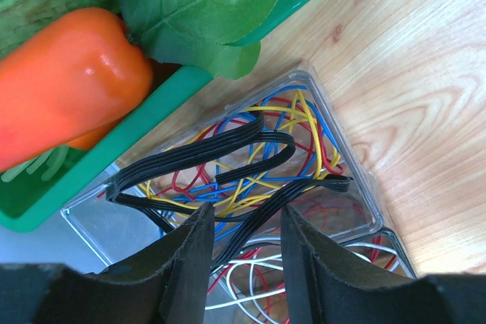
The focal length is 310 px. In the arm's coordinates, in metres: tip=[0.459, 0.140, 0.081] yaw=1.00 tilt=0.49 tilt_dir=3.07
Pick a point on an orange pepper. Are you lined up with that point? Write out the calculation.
Orange pepper: at (42, 85)
Going straight down, the gripper lands at: (265, 170)
Offset right in the picture ≈ -0.081 m
Offset up in the picture ≈ 0.057 m
Picture right, in the arm's axes = (cos(yaw), sin(yaw)) = (cos(1.00), sin(1.00)) = (0.540, 0.841)
Picture up, in the arm's axes = (-sin(yaw), cos(yaw)) = (-0.841, 0.540)
Move = offset right · picture right + offset up · picture up = -0.081 · (0.540, 0.841) + 0.057 · (-0.841, 0.540) = (-0.092, -0.037) m
Goal = tip + move = (0.459, 0.140) + (-0.092, -0.037) = (0.367, 0.103) m
Length of the move = √((-0.092)² + (-0.037)²) = 0.099 m
Lined up (within 0.02 m)? 0.099 ≥ 0.02, so no
